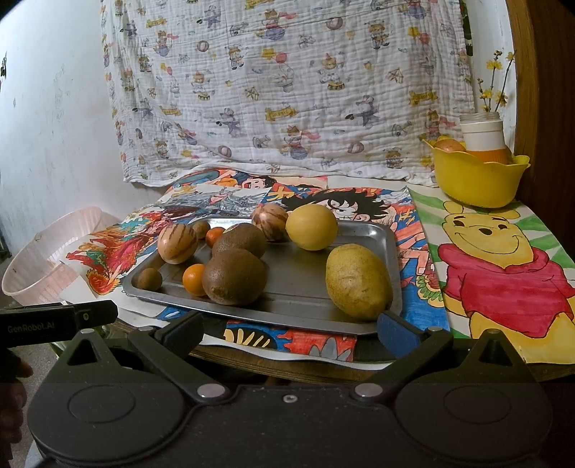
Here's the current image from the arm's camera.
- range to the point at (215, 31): 464 millimeters
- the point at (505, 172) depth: 315 millimeters
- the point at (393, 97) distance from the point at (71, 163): 1230 millimeters
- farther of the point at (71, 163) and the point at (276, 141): the point at (71, 163)
